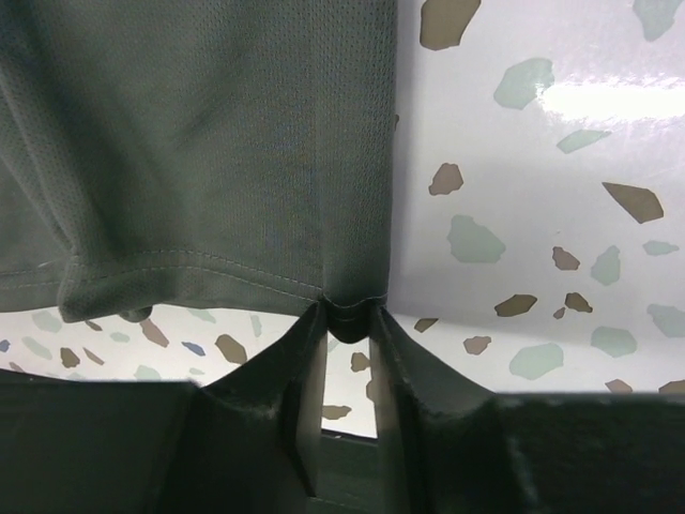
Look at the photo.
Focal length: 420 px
When the point at 155,356 and the point at 527,268 are compared by distance to the camera, the closer is the point at 527,268.
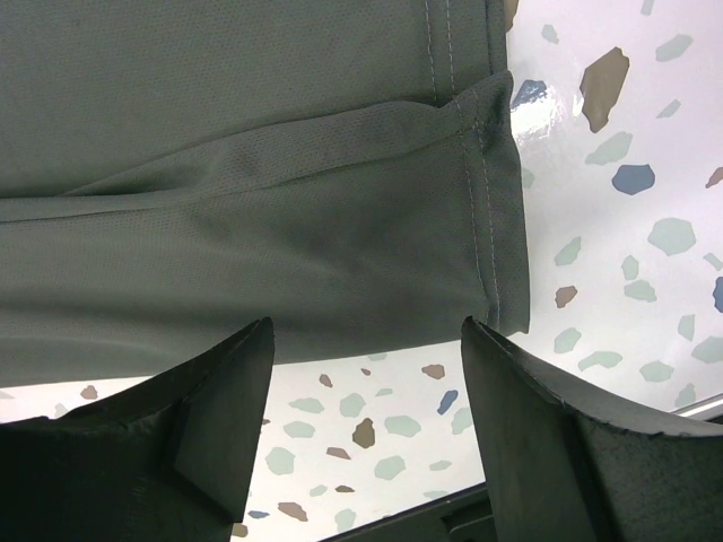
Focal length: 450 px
When the point at 203,303 and the point at 402,123 are compared by distance to the camera, the closer is the point at 402,123.
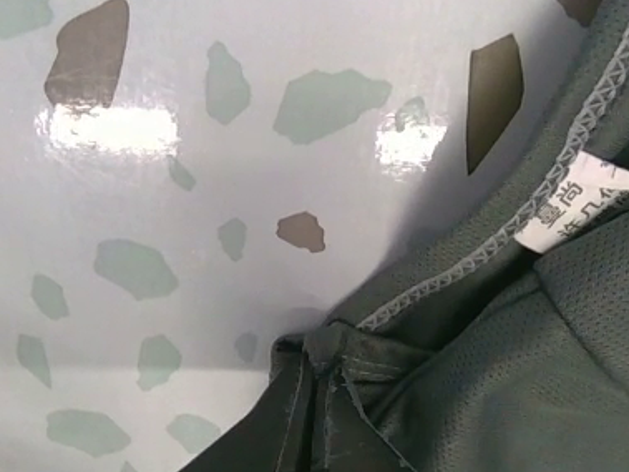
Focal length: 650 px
When the point at 117,132 and the point at 301,314 are compared by distance to the camera, the closer is the point at 117,132.
